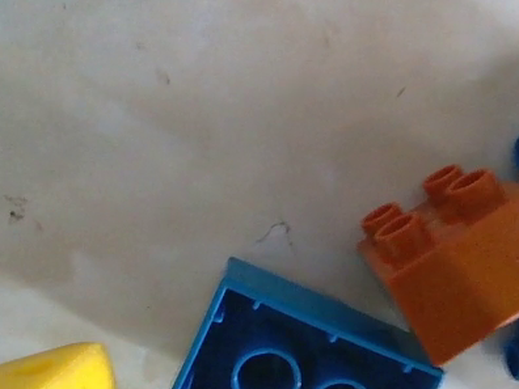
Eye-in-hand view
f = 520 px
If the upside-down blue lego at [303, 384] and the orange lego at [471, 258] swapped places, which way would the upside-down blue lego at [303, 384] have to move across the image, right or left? right
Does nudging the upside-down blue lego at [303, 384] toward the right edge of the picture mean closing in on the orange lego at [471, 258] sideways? yes
